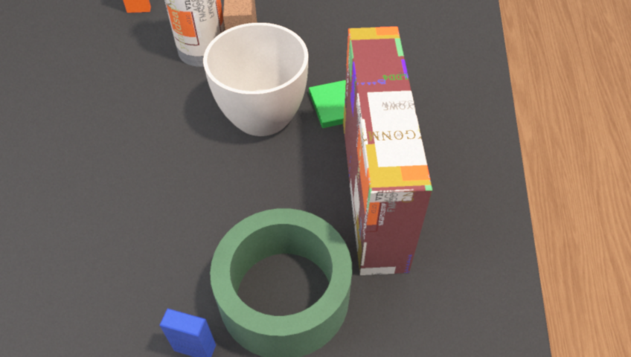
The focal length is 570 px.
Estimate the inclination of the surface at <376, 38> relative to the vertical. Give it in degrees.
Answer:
90 degrees
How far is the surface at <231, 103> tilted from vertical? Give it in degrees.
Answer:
4 degrees
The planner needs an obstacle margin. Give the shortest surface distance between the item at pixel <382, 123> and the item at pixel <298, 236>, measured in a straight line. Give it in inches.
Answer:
0.5 inches
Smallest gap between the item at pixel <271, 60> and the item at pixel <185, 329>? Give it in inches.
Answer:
7.5 inches
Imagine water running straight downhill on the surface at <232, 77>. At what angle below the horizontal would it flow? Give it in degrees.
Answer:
73 degrees
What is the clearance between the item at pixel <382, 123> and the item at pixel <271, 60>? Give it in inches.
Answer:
1.4 inches
